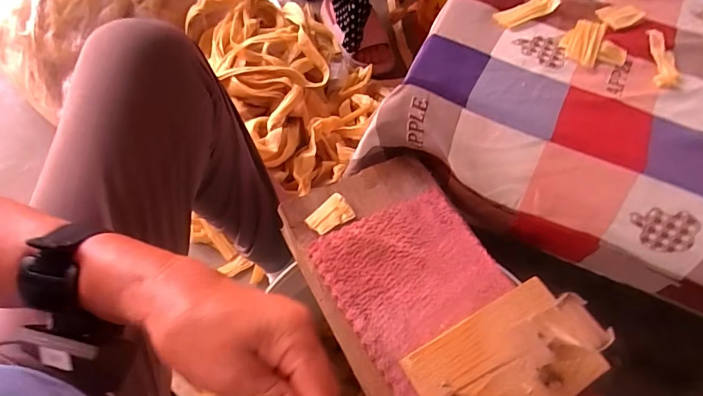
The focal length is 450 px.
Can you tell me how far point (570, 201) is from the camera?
0.417 meters

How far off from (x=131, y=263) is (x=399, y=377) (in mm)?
227

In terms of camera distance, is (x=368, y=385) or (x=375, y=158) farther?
(x=375, y=158)

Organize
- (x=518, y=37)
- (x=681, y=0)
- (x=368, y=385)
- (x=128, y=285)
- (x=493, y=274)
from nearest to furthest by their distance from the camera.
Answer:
(x=128, y=285), (x=368, y=385), (x=493, y=274), (x=518, y=37), (x=681, y=0)

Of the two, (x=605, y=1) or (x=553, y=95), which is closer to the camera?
(x=553, y=95)

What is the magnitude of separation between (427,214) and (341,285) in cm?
11.5

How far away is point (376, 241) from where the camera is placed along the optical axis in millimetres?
419

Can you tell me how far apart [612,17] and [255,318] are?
0.490 metres

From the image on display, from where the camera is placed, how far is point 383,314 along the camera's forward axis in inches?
15.03

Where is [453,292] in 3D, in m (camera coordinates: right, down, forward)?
(0.091, 0.085, 0.400)

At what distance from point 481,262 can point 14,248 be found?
1.181 ft

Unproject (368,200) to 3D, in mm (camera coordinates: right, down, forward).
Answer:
(17, 3, 455)

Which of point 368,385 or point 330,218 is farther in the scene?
point 330,218

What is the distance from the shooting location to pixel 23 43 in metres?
0.729

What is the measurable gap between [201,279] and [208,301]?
0.018 metres

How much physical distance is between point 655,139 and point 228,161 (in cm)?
40.5

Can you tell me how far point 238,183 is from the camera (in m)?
0.495

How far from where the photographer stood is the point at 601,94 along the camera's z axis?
16.93 inches

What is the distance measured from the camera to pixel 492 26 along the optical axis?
1.550ft

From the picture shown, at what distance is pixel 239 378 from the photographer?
0.213 metres

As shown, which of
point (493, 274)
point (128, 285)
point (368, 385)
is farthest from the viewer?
point (493, 274)

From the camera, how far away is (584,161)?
0.395 metres

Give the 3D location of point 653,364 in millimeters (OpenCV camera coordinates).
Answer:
(484, 268, 727)
